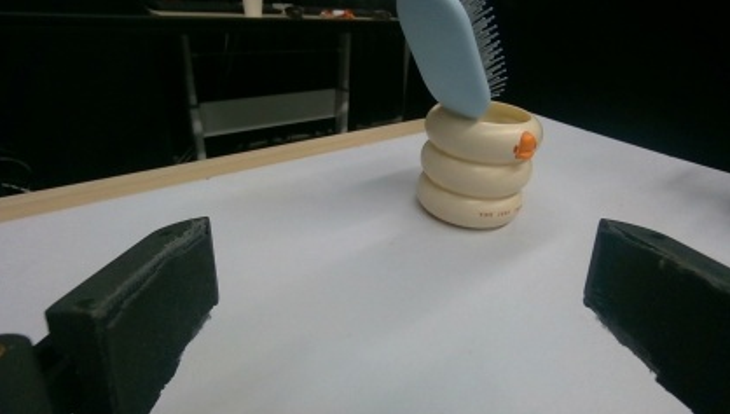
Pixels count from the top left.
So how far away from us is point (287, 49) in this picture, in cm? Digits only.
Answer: 170.8
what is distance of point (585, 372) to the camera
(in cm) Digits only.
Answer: 22.5
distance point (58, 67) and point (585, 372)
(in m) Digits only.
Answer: 1.511
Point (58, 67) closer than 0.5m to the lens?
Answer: no
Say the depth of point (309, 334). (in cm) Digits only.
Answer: 23.6
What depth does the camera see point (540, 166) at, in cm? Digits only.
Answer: 49.6
